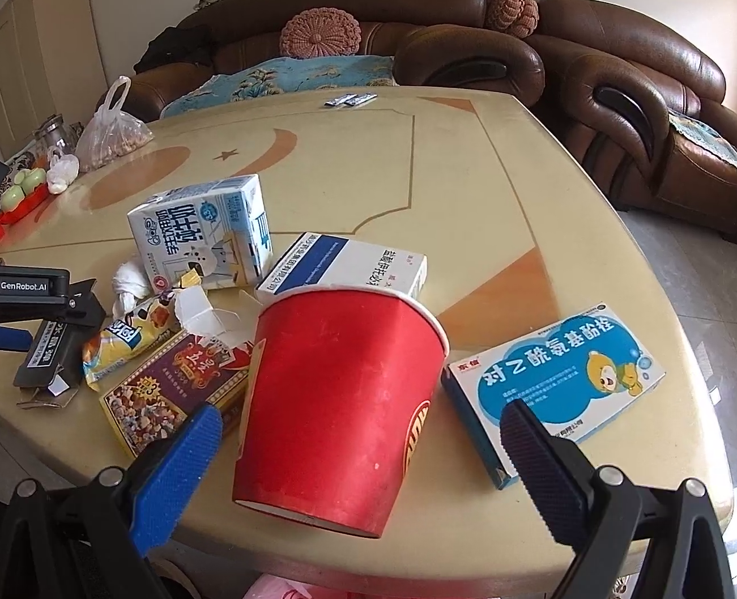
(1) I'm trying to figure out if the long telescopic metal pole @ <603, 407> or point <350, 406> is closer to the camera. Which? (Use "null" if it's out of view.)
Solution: null
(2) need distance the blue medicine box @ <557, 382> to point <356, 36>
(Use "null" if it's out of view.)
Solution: about 159.5 centimetres
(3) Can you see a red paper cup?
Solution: yes
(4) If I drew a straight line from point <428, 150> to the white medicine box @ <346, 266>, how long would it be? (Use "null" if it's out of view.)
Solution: about 24.6 centimetres
